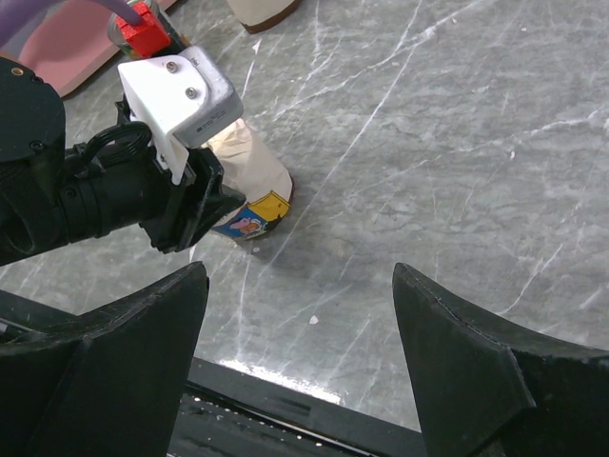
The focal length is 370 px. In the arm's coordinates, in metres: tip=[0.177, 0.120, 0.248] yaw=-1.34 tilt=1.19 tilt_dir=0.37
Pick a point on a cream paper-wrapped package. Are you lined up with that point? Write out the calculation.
Cream paper-wrapped package: pixel (254, 171)
Where the gripper would land if lowered straight down: (387, 313)
Offset right in the picture: about -0.101 m
Offset up in the picture: about 0.123 m
Picture right, in the arm's axes = (cos(yaw), sin(yaw)) = (cos(-1.34), sin(-1.34)) = (0.229, -0.973)
Picture up, in the arm's axes = (-sin(yaw), cos(yaw)) = (0.973, 0.229)
Move = offset right * picture right + offset up * picture up = -0.101 * (0.229, -0.973) + 0.123 * (0.973, 0.229) = (0.097, 0.126) m
Target = tip + move = (0.177, 0.120) + (0.097, 0.126) = (0.274, 0.246) m
Length of the move = sqrt(0.097^2 + 0.126^2) = 0.159 m
Lined up (within 0.02 m)? 0.159 >= 0.02, so no
